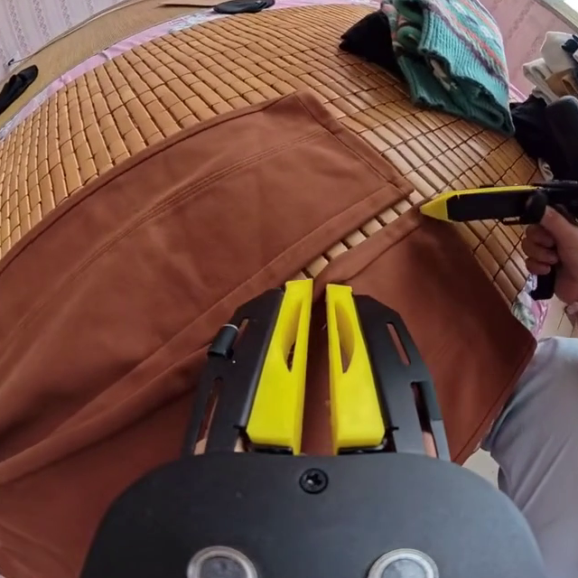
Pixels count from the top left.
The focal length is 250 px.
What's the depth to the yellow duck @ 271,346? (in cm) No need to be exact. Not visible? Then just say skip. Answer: skip
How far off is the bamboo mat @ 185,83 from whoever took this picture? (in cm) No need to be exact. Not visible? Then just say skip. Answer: 31 centimeters
